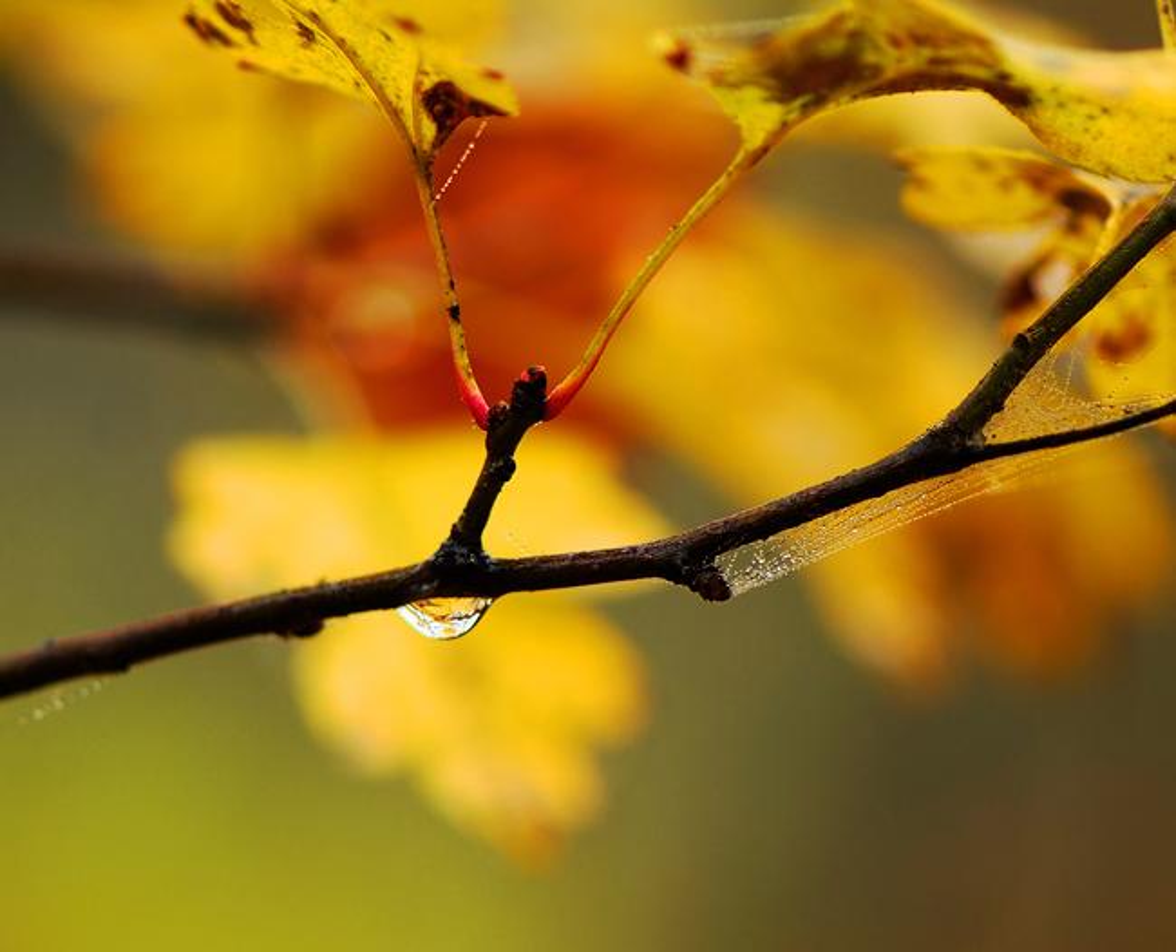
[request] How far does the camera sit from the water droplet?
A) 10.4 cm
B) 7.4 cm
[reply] A)
